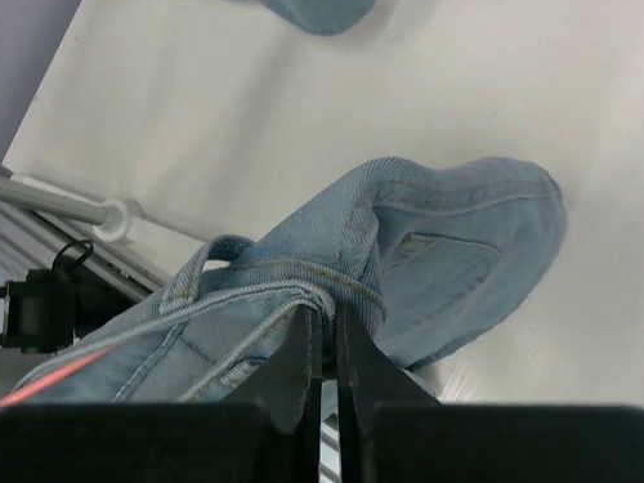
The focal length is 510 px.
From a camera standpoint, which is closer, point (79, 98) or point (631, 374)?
point (631, 374)

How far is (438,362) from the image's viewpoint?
0.51m

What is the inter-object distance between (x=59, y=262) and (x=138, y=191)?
5.66 inches

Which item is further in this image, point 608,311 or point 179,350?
point 608,311

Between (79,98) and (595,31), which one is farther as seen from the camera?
(79,98)

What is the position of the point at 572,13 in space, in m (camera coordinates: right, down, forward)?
(0.258, -0.235, 0.510)

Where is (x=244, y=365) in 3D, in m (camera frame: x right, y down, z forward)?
(-0.025, 0.040, 0.161)

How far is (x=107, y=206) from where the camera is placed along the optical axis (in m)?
0.63

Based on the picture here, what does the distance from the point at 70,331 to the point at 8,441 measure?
574mm

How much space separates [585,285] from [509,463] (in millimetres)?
506

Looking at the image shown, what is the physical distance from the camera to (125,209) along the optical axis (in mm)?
632

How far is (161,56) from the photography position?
2.212ft

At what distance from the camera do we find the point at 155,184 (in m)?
0.65

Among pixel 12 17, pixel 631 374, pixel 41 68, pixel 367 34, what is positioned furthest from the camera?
pixel 41 68

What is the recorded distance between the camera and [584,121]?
0.49 meters

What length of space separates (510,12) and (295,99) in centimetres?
25.5

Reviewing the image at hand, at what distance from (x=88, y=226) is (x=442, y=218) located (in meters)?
0.60

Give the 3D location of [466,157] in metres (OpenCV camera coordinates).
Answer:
(0.153, -0.088, 0.527)

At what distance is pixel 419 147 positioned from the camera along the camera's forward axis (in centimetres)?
54.5

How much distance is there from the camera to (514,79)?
20.50 inches

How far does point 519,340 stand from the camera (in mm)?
489

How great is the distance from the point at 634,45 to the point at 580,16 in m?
0.06

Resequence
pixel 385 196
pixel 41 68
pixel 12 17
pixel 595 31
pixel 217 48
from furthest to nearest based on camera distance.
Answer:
pixel 41 68
pixel 12 17
pixel 217 48
pixel 595 31
pixel 385 196
